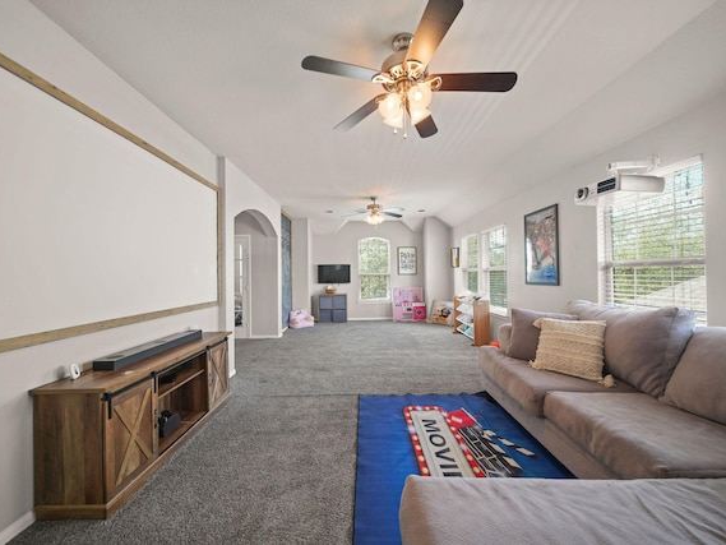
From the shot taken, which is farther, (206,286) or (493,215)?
(493,215)

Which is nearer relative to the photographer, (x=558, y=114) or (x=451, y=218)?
(x=558, y=114)

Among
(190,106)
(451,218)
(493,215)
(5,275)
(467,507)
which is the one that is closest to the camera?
(467,507)

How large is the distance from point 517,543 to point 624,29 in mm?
2514

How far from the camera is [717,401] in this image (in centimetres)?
145

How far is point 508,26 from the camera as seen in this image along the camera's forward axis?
5.45 feet

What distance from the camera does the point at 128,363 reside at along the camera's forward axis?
6.09 feet

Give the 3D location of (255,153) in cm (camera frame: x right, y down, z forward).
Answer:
(-126, -139, 340)

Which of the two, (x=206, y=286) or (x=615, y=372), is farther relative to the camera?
(x=206, y=286)

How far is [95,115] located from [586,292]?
451 cm

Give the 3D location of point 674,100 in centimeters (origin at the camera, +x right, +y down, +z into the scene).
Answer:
(222, -123, 208)

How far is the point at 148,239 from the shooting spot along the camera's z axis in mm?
2312

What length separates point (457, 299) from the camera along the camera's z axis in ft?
21.3

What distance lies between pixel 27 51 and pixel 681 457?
3.61 meters

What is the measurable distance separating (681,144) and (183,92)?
380cm

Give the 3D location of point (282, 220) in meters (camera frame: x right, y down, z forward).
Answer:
(-1.83, -1.19, 6.57)

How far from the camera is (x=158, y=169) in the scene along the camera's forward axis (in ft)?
8.00

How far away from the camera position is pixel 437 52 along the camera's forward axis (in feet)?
6.14

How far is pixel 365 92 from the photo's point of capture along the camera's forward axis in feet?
7.48

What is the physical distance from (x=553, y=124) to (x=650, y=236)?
1.31m

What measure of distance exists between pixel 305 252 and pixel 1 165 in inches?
235

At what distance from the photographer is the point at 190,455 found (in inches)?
79.6

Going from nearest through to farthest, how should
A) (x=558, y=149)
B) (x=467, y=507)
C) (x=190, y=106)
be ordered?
1. (x=467, y=507)
2. (x=190, y=106)
3. (x=558, y=149)
